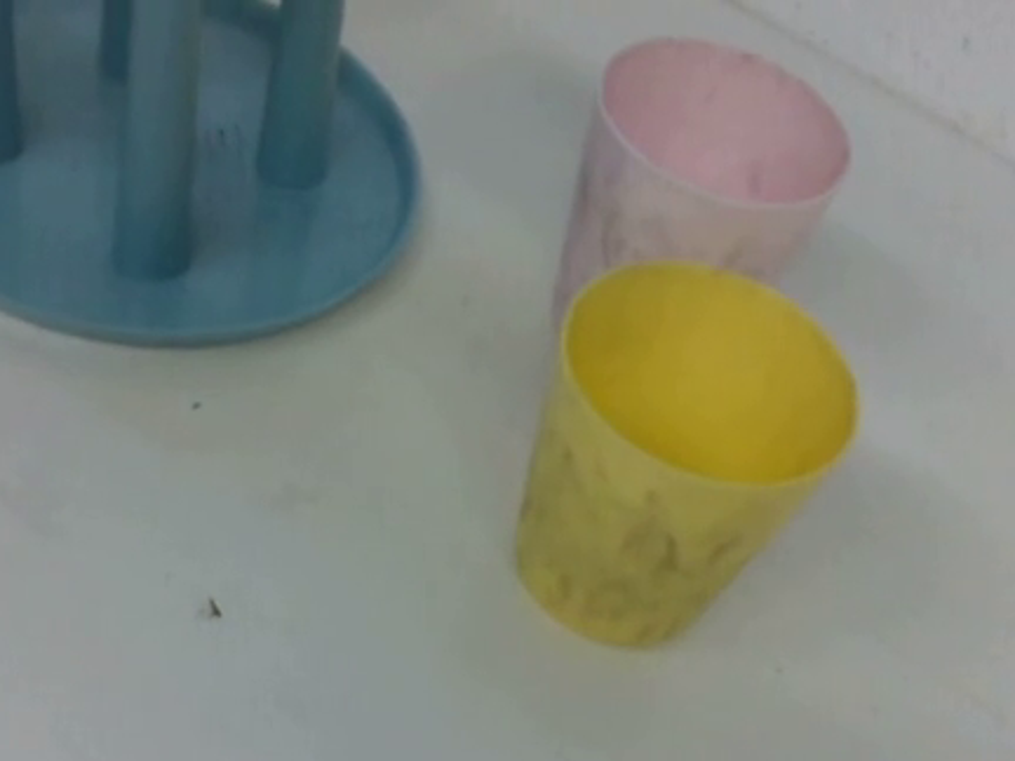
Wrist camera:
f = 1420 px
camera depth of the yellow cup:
398 millimeters.
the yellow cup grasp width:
67 millimeters.
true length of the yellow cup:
102 millimeters.
